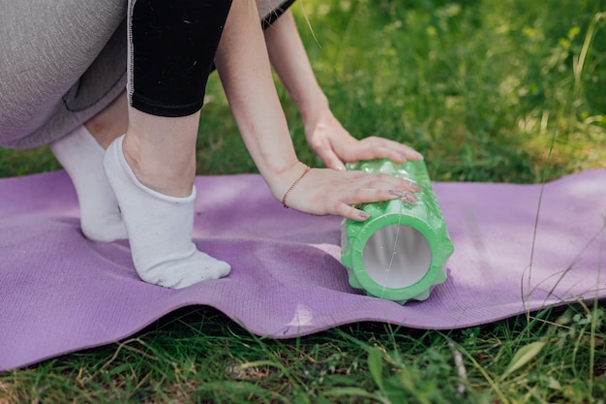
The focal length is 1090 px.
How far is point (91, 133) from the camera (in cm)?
154.6
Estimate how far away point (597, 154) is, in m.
1.83
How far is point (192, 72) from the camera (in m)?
1.28
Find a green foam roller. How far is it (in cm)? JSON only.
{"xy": [397, 239], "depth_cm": 137.5}
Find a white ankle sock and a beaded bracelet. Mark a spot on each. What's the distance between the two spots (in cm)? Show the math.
White ankle sock: at (159, 229), depth ≈ 136.3 cm
Beaded bracelet: at (293, 185), depth ≈ 140.2 cm
Gap in the image plane ≈ 17.7 cm
Depth gap = 140.2 − 136.3 = 3.9 cm
Total distance = √(gap in the image plane² + depth gap²) = √(17.7² + 3.9²) = 18.1 cm
